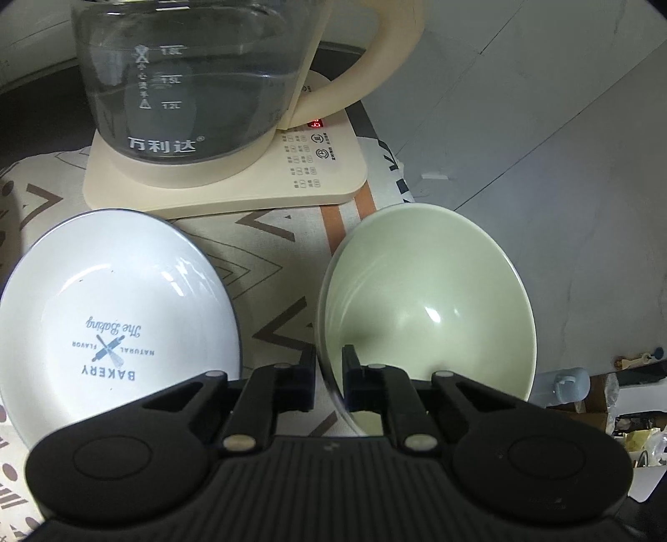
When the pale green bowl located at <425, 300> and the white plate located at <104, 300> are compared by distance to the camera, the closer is the white plate.
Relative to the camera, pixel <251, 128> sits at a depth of 16.6 centimeters.
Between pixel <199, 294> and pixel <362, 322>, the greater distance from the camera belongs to pixel <362, 322>.
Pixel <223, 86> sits 12.1 centimeters from the camera.
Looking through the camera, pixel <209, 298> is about 17.1 centimeters away.
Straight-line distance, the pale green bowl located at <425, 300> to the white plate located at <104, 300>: 22.2 centimeters.
